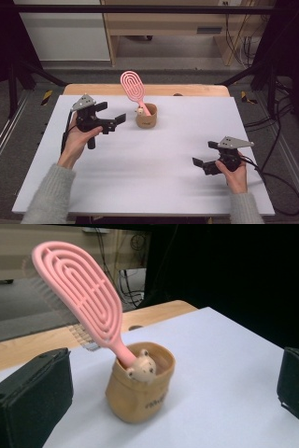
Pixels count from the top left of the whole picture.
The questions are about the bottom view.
Any idea how wide the small bear-shaped knob seen at 142,367 is (metres)? No need to be exact.
roughly 0.03m

Along the viewing direction, how far away is the brush seen at 82,299 (metres)? No need to be exact.
roughly 0.20m

The cup seen at 139,386 — depth (metres)? No need to be exact.
roughly 0.24m

